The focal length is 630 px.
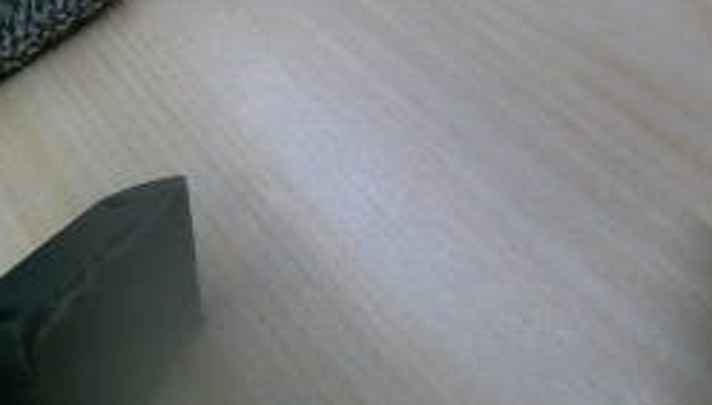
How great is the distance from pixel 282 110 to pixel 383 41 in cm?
2.5

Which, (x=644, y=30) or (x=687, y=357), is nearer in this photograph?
(x=687, y=357)

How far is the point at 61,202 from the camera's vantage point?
0.115 m

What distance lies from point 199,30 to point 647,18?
9.1 centimetres

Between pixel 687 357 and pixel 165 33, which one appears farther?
pixel 165 33

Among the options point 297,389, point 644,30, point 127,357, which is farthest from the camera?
point 644,30

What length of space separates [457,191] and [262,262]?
3.5 cm

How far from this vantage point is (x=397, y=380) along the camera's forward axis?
96mm

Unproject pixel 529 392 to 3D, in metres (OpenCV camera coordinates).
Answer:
(0.026, 0.028, 0.093)

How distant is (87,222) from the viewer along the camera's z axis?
0.252 ft

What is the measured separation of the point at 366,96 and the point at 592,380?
63 mm

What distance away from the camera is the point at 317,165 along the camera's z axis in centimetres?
11.3

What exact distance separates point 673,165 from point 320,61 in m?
0.069

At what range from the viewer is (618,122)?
0.110 m

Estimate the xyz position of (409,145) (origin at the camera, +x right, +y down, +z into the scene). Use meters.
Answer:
(0.010, -0.010, 0.113)

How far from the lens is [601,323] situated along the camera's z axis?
96 mm

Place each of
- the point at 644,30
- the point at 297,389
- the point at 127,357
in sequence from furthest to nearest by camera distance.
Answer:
the point at 644,30 → the point at 297,389 → the point at 127,357

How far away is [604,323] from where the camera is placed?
0.096 m

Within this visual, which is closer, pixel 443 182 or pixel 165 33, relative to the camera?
pixel 443 182

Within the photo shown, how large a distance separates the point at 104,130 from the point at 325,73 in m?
0.042

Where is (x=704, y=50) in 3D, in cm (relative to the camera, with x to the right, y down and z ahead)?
(6.9, -3.0, 11.5)

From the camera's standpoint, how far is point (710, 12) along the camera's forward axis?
11.8 centimetres

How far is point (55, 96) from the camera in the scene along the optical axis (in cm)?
12.5
